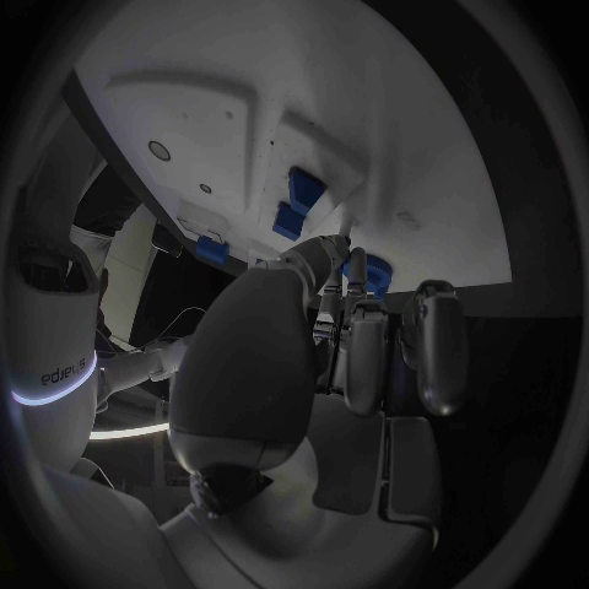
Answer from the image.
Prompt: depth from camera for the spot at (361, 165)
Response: Estimated at 0.079 m.

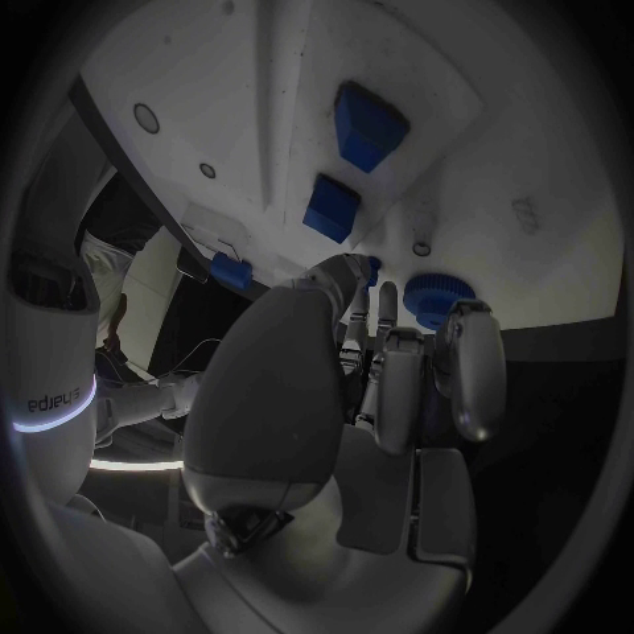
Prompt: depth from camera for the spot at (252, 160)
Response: Estimated at 0.078 m.

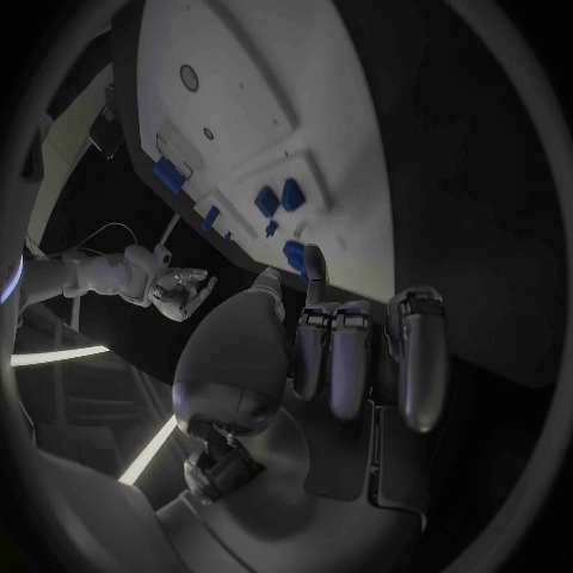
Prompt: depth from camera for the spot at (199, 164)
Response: Estimated at 0.184 m.

